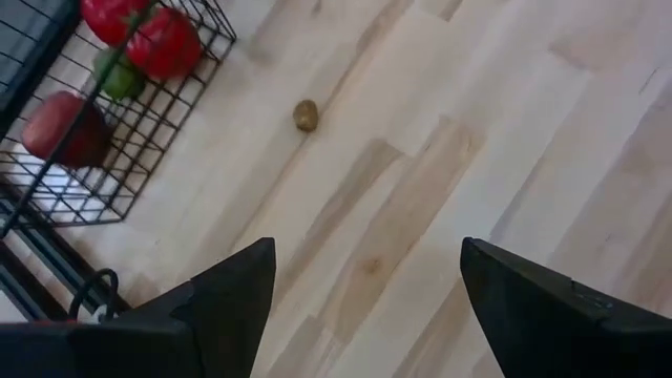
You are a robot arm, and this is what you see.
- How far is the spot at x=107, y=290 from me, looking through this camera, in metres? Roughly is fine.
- About 0.35m.
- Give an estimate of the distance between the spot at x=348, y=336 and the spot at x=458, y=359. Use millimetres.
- Best guess: 91mm.
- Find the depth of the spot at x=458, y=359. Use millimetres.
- That's 272mm.
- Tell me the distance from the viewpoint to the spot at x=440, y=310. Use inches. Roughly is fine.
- 11in.
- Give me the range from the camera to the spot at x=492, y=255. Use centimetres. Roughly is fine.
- It's 9cm away.
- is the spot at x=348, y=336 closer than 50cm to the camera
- yes
